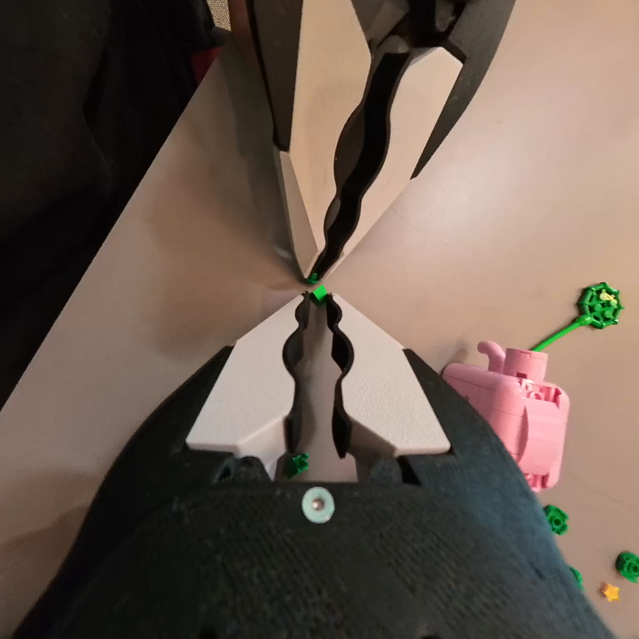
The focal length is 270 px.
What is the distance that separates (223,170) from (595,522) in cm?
31.7

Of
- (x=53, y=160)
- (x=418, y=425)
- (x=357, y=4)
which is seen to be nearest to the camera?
(x=418, y=425)

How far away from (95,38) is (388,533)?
0.732 feet

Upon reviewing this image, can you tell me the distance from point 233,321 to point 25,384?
0.110m

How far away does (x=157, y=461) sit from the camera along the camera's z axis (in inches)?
2.37

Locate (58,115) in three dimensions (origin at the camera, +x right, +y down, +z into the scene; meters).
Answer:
(-0.114, -0.089, 0.117)

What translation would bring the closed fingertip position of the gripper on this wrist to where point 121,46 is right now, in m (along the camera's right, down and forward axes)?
(-0.114, -0.143, 0.001)

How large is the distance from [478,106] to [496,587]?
229 millimetres

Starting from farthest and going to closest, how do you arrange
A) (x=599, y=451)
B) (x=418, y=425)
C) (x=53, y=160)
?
(x=599, y=451) → (x=53, y=160) → (x=418, y=425)

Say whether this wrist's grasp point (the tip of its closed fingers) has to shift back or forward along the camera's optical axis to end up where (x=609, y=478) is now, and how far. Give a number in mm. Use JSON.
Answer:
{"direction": "forward", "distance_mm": 21}

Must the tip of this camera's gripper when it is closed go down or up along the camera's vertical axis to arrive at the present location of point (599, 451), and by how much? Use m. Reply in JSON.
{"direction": "down", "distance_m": 0.100}

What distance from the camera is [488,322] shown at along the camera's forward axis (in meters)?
0.168

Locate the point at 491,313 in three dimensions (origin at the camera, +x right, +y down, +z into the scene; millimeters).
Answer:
(108, -4, 168)

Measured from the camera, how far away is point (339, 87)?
89mm

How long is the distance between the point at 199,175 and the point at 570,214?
232mm

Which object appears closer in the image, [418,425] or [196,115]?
[418,425]

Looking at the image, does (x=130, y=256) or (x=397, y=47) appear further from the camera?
(x=130, y=256)

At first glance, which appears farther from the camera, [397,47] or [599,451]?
[599,451]

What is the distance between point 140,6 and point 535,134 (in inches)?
10.51

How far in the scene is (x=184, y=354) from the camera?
14.9 cm

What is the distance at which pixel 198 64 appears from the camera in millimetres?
210

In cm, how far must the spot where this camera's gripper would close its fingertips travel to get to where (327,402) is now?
6.3

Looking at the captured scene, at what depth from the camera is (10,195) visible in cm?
11.0

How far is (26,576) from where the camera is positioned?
0.453 ft

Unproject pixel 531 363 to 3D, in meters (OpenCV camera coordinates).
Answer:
(0.096, 0.020, 0.122)

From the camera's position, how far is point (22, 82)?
108 mm

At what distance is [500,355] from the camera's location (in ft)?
0.464
